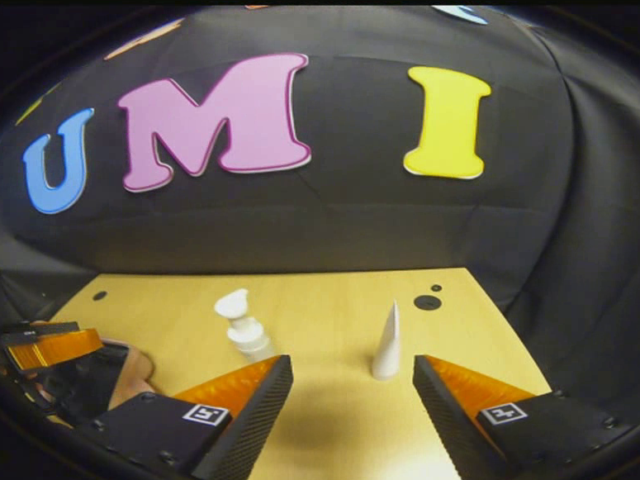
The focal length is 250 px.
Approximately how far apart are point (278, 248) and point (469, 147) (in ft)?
1.499

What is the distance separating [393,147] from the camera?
0.396 metres

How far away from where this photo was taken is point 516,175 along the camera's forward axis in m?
0.389

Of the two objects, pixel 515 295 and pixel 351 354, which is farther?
pixel 515 295

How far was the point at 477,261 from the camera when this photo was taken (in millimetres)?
529

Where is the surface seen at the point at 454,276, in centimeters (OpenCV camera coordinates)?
(31.2, 8.7, 51.6)

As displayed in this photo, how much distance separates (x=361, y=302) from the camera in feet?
1.512

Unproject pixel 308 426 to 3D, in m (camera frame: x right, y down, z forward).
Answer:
(-0.023, 0.259, 0.226)

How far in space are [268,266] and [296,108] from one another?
388mm

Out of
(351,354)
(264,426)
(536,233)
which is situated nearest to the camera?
(264,426)

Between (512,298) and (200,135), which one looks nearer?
(200,135)

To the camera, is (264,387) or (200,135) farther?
(200,135)

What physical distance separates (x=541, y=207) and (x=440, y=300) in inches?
15.39

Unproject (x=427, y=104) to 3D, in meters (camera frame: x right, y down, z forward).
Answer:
(0.170, -0.281, 0.335)

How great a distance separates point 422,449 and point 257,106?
61.7cm

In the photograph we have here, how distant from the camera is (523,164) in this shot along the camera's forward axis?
0.370 meters

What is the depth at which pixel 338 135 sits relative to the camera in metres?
0.388

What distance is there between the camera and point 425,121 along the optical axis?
35.6cm

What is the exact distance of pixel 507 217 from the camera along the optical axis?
0.453 meters

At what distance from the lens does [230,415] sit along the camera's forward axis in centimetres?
6.7

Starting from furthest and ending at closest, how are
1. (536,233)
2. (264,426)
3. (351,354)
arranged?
(536,233) → (351,354) → (264,426)

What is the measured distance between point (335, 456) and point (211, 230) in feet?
1.692

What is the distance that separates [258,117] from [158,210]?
31.8 cm
